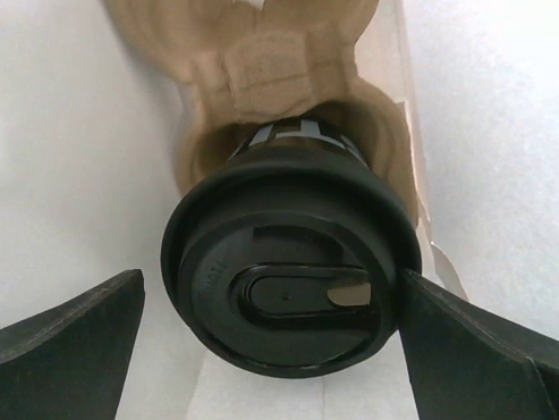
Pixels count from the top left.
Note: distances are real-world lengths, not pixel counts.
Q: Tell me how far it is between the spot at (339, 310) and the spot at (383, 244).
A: Roughly 0.03 meters.
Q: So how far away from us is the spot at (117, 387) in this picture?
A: Roughly 0.12 meters.
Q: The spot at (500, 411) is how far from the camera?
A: Roughly 0.08 meters.
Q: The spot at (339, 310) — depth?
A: Roughly 0.15 meters.
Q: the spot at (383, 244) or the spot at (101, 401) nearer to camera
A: The spot at (101, 401).
